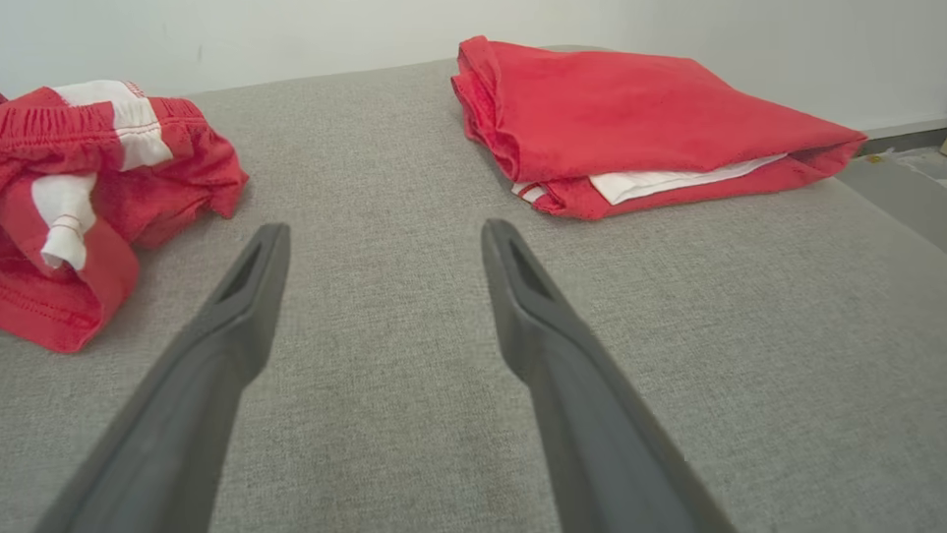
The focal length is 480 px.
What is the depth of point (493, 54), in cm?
32.3
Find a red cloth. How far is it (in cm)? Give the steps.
Position in the image: (578, 115)
Edges: (465, 120), (847, 161)
Size in pixels = √((847 − 465)² + (161 − 120)²) = 384 px
Actual size ≈ 22.3 cm
Distance from the camera = focal length × actual size / size in pixels = 480 × 22.3 / 384 = 27.9 cm
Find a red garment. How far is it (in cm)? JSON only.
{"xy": [10, 202], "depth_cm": 19.6}
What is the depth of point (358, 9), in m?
0.605
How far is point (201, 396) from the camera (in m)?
0.069
